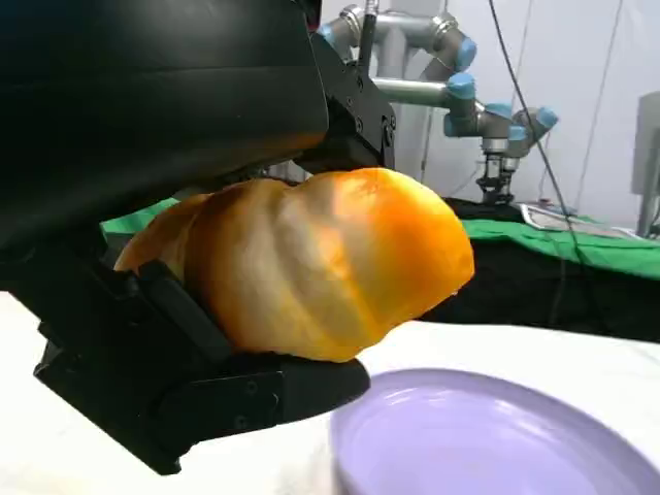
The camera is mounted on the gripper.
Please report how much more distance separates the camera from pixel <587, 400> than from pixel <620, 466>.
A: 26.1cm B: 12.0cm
B
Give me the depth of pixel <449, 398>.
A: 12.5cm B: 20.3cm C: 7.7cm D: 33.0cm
D
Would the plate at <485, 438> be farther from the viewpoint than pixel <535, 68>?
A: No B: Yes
A
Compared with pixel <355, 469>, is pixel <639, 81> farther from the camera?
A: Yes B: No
A
